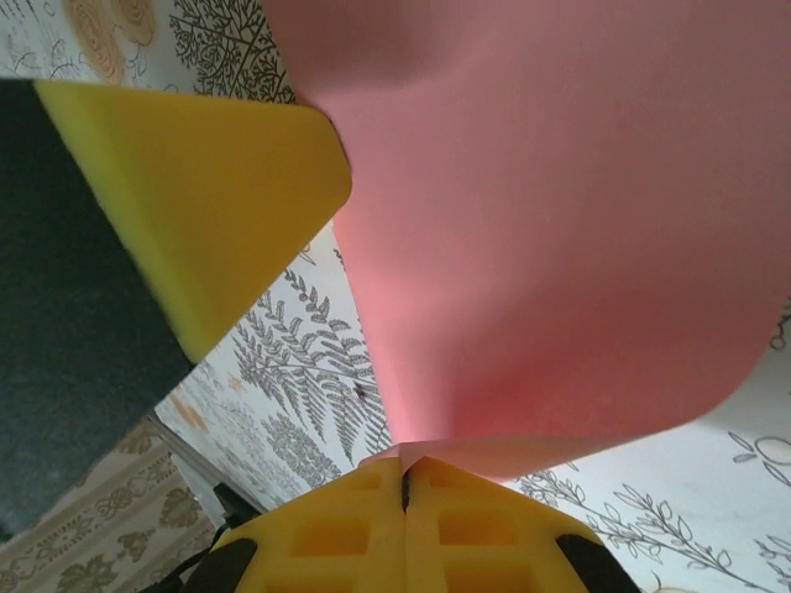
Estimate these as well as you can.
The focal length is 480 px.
How long is a straight line from the fingertips to the pink paper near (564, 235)? (Unit: mm) Roughly is fine. Digits only.
54
